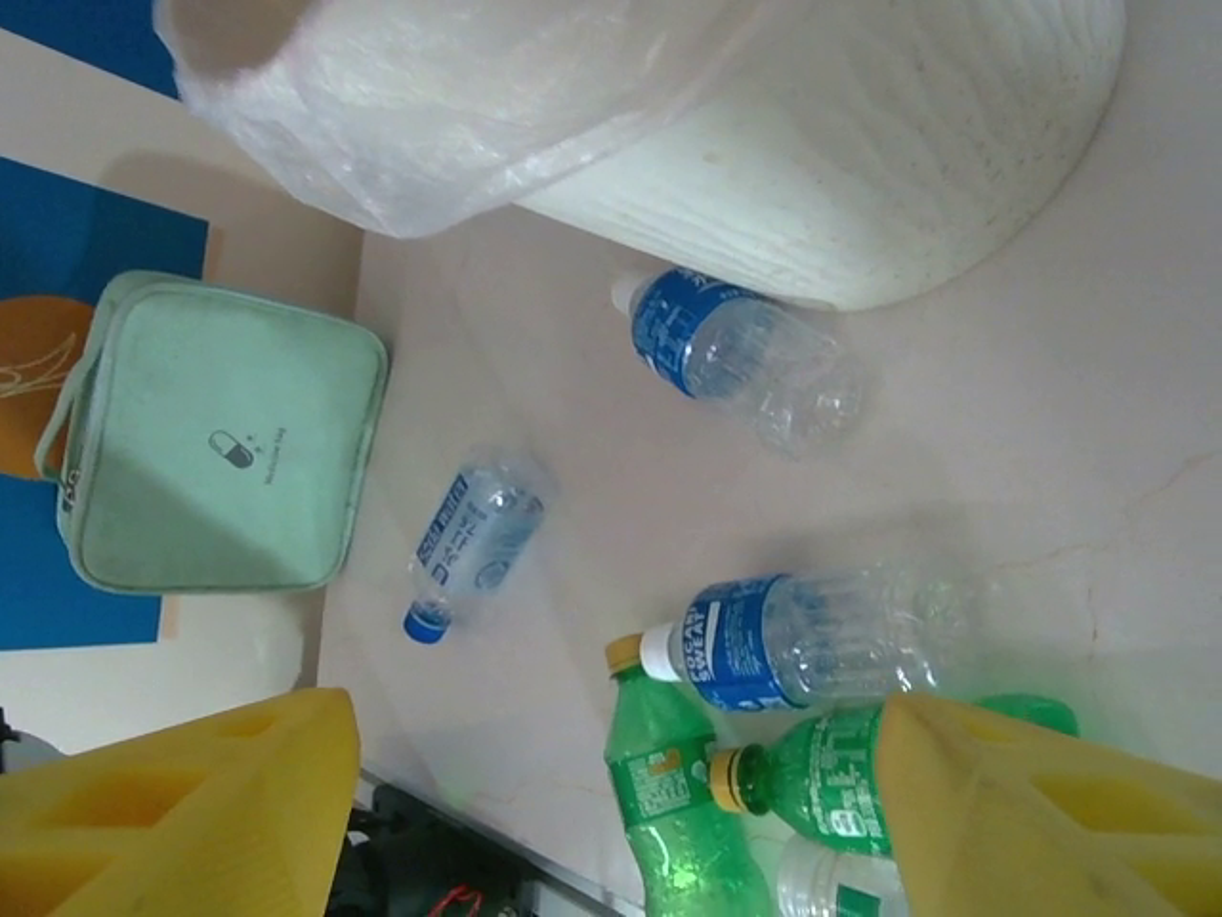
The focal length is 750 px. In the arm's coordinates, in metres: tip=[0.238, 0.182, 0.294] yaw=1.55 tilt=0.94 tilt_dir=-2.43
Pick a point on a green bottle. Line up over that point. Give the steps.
Green bottle: pixel (690, 845)
Where the gripper would land: (1096, 637)
Error right in the image ~ -0.168 m
Error up in the image ~ -0.104 m
Image right, in the arm's axes = (cos(yaw), sin(yaw)) = (cos(1.55), sin(1.55)) = (0.021, 1.000)
Image up, in the arm's axes = (-sin(yaw), cos(yaw)) = (-1.000, 0.021)
Move = error right * image right + error up * image up = -0.168 * (0.021, 1.000) + (-0.104) * (-1.000, 0.021) = (0.100, -0.170) m
Target = tip + move = (0.238, 0.182) + (0.100, -0.170) = (0.338, 0.012) m
Distance to move = sqrt(0.100**2 + (-0.170)**2) = 0.197 m
Lined up to begin with (within 0.02 m)? 0.197 >= 0.02, so no
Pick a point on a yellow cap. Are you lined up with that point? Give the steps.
Yellow cap: pixel (722, 768)
Where the gripper would land: (1096, 637)
Error right in the image ~ -0.155 m
Error up in the image ~ -0.067 m
Image right, in the arm's axes = (cos(yaw), sin(yaw)) = (cos(1.55), sin(1.55)) = (0.021, 1.000)
Image up, in the arm's axes = (-sin(yaw), cos(yaw)) = (-1.000, 0.021)
Move = error right * image right + error up * image up = -0.155 * (0.021, 1.000) + (-0.067) * (-1.000, 0.021) = (0.064, -0.156) m
Target = tip + move = (0.238, 0.182) + (0.064, -0.156) = (0.302, 0.026) m
Distance to move = sqrt(0.064**2 + (-0.156)**2) = 0.169 m
Lined up (within 0.02 m)? 0.169 >= 0.02, so no
